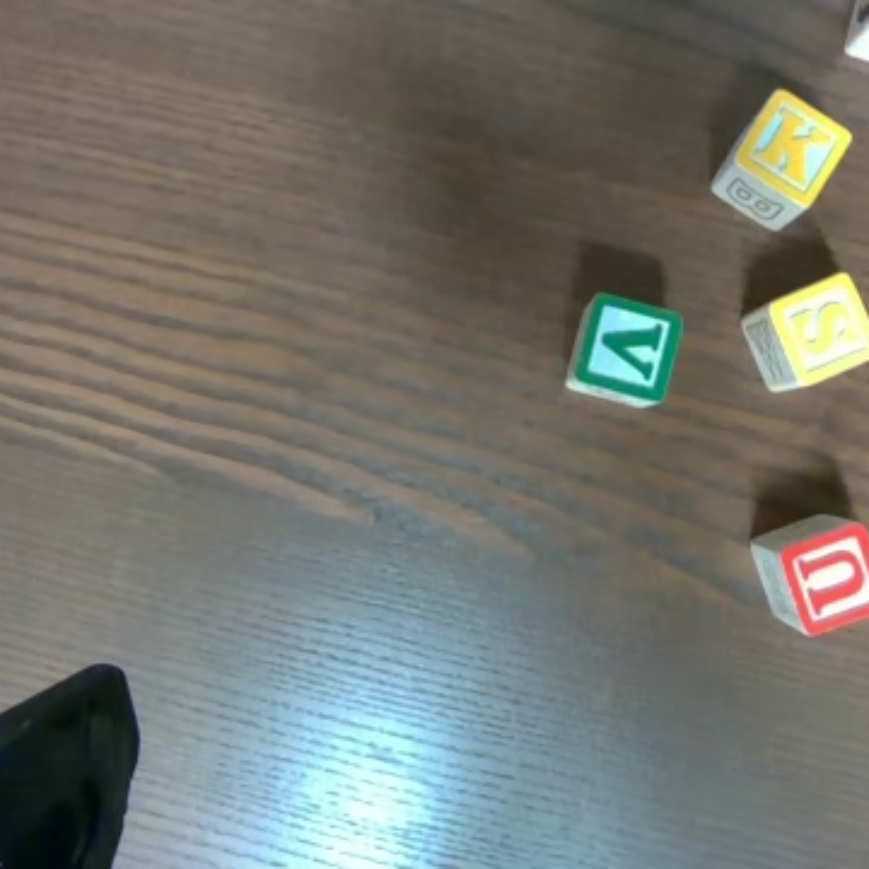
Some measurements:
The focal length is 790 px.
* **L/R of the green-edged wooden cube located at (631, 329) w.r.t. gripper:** right
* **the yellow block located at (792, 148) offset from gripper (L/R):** 9.6 cm right
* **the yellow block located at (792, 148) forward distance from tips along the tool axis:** 20.6 cm
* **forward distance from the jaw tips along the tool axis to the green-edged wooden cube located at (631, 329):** 17.6 cm
